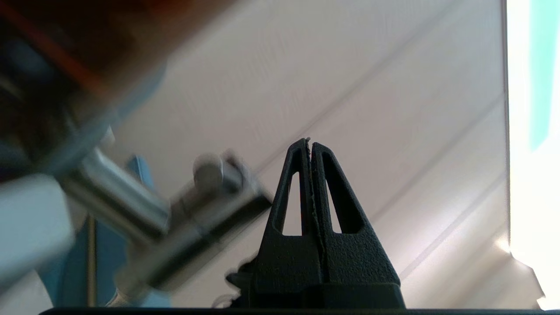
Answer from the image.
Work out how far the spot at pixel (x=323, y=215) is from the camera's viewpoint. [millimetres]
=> 95
